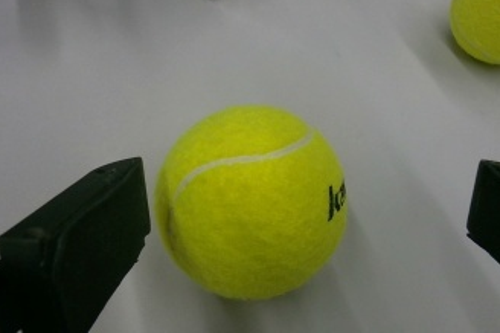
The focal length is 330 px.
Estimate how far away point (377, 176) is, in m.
0.166
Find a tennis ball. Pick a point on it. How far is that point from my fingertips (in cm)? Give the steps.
Where the fingertips would meet: at (306, 168), depth ≈ 11.2 cm
Tennis ball: at (252, 205), depth ≈ 8.8 cm
Forward = object depth − fingertip depth = 8.8 − 11.2 = -2.4 cm
Right of the fingertips ≈ -1.6 cm
Down from the fingertips ≈ 0.8 cm
Total distance = √(forward² + right² + down²) = √((-2.4)² + (-1.6)² + 0.8²) = 3.0 cm
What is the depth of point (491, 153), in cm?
17.9
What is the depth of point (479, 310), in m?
0.139
